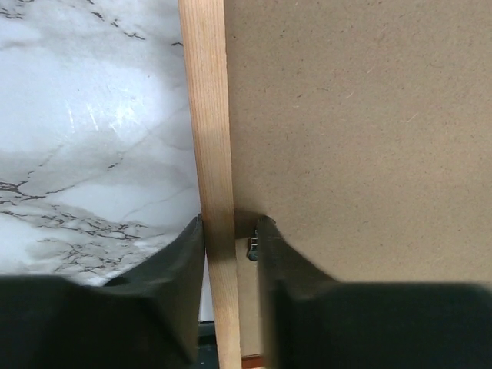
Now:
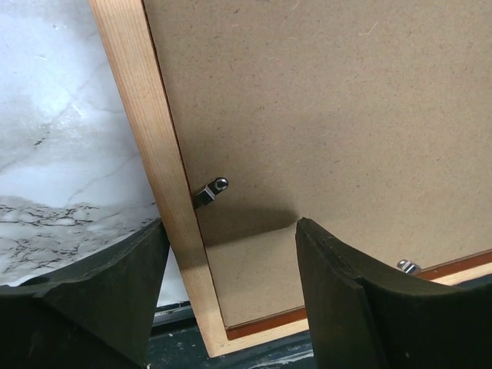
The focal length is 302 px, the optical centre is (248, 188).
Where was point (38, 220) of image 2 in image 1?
[94, 230]
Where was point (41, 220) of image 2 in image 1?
[97, 230]
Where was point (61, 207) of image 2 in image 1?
[116, 222]
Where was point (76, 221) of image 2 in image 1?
[126, 236]
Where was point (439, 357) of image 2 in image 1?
on the gripper
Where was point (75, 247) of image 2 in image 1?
[119, 258]
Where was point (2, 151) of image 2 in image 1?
[80, 170]
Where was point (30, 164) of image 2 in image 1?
[100, 182]
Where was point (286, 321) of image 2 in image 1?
hidden
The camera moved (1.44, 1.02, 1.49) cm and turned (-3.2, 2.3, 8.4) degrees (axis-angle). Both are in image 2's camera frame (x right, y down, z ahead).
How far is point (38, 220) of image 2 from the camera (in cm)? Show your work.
In image 1: (94, 230)
Lens distortion: small
Without the rotation = (94, 230) rotated by (3.2, -2.3, -8.4) degrees = (87, 237)
Shift in x = 87 − 38 = 49 px
Pixels from centre = 87 − 248 = -161 px
Depth = (focal length × move right − pixels from centre × move ahead) ÷ shift = (302 × 1.44 − (-161) × 1.49) ÷ 49 = (434.88 − (-239.89)) ÷ 49 = 674.77 ÷ 49 = 13.8 cm
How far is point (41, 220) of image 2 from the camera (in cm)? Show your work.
In image 1: (97, 230)
Lens distortion: small
Without the rotation = (97, 230) rotated by (3.2, -2.3, -8.4) degrees = (90, 236)
Shift in x = 90 − 41 = 49 px
Pixels from centre = 90 − 248 = -158 px
Depth = (focal length × move right − pixels from centre × move ahead) ÷ shift = (302 × 1.44 − (-158) × 1.49) ÷ 49 = (434.88 − (-235.42)) ÷ 49 = 670.3 ÷ 49 = 13.7 cm
